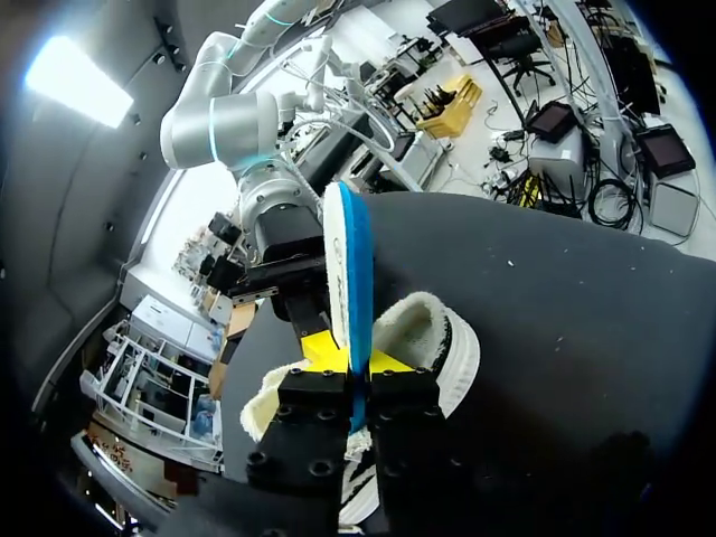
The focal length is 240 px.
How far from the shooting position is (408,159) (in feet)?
5.059

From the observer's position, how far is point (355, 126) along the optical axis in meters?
1.154

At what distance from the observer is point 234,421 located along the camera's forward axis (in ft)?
1.266

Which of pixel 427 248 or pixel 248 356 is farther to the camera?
pixel 248 356

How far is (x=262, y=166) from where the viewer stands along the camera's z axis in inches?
10.68

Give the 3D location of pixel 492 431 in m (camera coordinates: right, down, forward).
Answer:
(0.084, 0.107, 0.104)

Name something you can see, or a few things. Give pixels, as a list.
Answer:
- shoe (432, 341)
- insole (338, 257)

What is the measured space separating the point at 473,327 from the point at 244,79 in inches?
197.21

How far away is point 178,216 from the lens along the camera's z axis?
351.0 cm

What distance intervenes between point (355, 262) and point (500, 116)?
2.150 meters

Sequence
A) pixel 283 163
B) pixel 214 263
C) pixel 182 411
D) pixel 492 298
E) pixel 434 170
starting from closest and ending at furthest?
pixel 492 298
pixel 283 163
pixel 434 170
pixel 182 411
pixel 214 263

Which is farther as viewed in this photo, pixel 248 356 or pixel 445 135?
pixel 445 135

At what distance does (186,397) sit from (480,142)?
4.260m

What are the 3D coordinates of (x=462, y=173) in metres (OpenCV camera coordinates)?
(0.715, -0.622, 1.466)

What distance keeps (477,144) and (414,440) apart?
6.377ft

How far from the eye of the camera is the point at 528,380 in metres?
0.106

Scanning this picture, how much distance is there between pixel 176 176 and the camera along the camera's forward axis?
10.432 feet

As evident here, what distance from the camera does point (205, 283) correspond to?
390.9 cm
